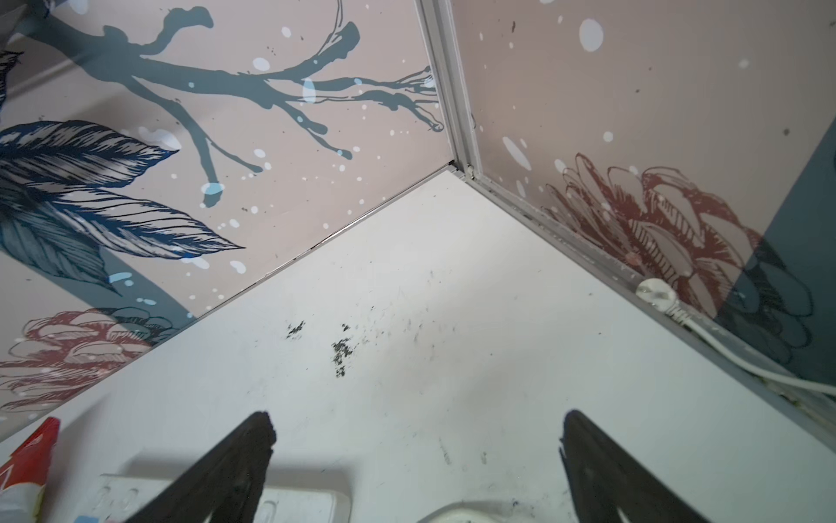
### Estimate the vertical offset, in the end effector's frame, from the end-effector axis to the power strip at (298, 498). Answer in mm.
179 down

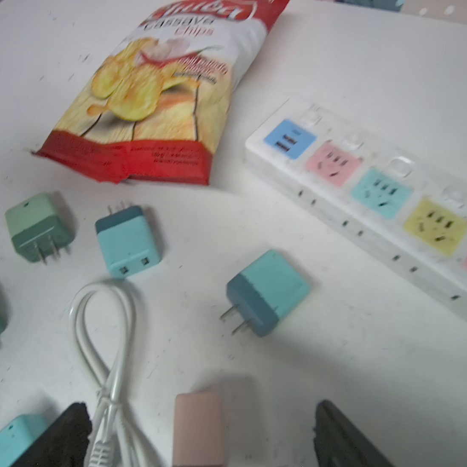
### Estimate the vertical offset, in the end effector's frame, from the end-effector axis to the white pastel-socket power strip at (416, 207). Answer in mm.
19 up

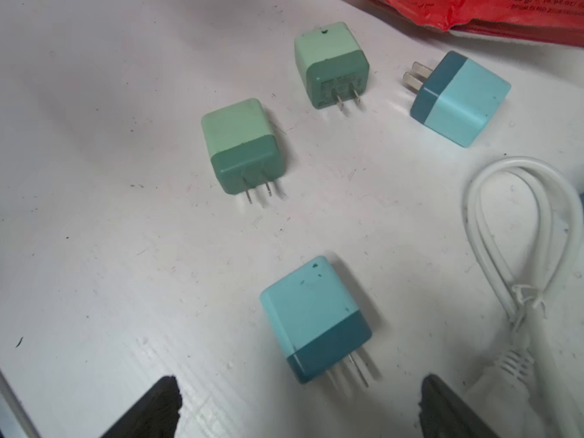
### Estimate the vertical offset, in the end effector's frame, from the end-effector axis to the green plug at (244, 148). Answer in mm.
47 up

